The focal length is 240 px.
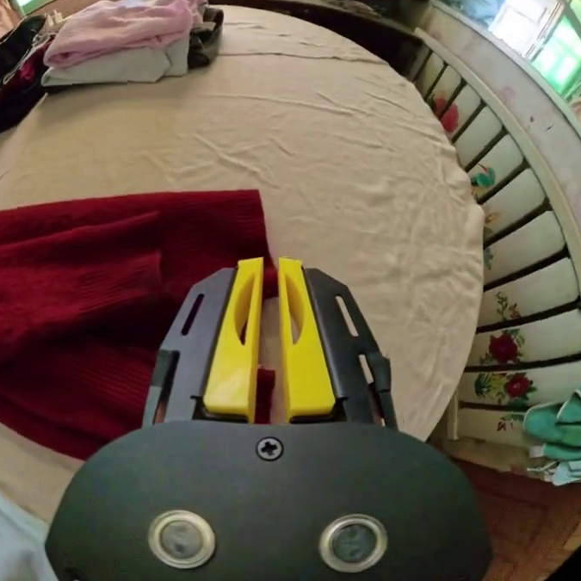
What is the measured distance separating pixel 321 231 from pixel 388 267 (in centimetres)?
8.8

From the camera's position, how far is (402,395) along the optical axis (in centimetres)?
23.1

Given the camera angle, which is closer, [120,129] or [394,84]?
[120,129]

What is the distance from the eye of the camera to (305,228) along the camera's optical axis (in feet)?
0.836

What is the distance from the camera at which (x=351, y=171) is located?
0.956ft

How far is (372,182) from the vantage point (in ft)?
0.963

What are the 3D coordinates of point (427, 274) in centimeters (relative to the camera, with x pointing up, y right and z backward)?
(1.7, 17.1, -27.4)

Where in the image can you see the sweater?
(67,292)

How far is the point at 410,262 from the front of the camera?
273 mm

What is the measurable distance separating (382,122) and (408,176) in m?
0.124

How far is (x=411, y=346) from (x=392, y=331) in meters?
0.030

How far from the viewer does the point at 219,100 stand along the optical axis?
0.286 m

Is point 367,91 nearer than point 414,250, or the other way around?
point 414,250

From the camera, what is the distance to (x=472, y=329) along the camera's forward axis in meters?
0.272

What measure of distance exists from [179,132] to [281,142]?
0.466 ft

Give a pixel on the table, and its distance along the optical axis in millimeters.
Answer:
(333,145), 299 millimeters

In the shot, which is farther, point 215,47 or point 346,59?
point 346,59

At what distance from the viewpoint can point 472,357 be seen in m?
0.764

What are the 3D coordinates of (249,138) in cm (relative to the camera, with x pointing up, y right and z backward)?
(20.1, -5.2, -27.4)
